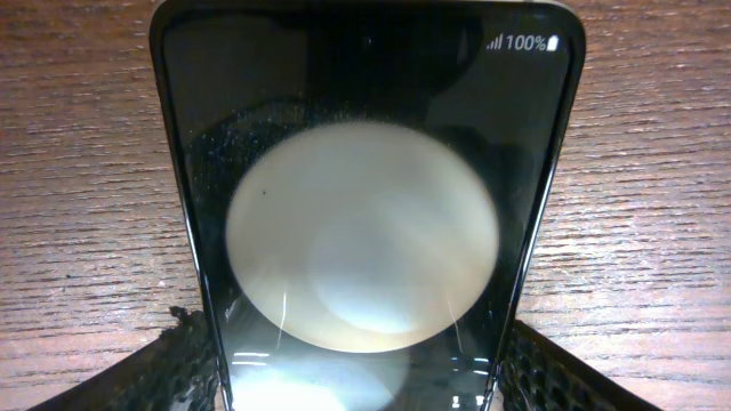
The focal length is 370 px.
Distance from the claw tips to the phone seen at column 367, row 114 is estimated at 5.9 cm.
